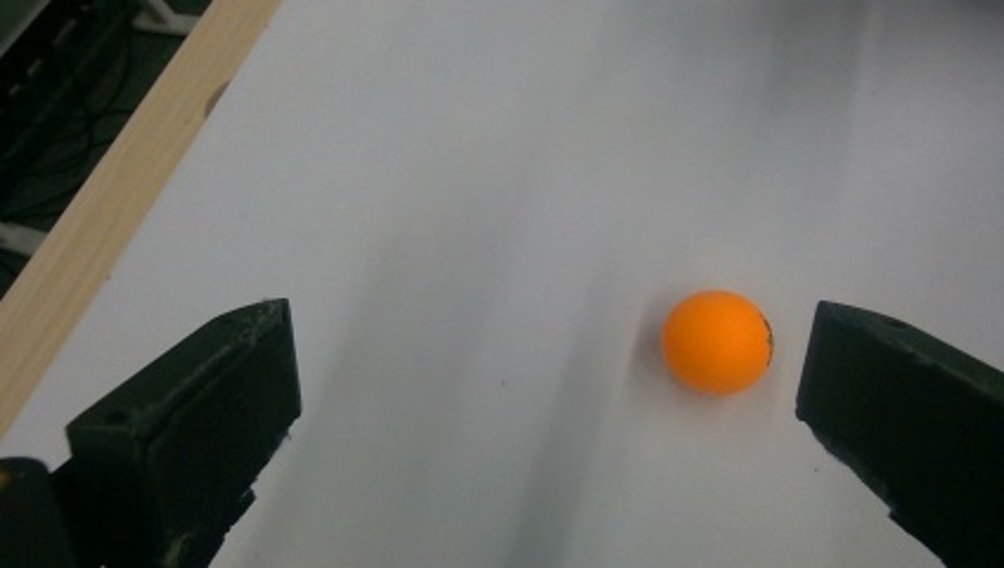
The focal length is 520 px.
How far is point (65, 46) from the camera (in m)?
1.596
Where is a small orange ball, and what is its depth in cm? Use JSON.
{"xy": [716, 337], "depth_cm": 18.6}
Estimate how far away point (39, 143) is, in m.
1.440
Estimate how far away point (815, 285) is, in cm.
22.3
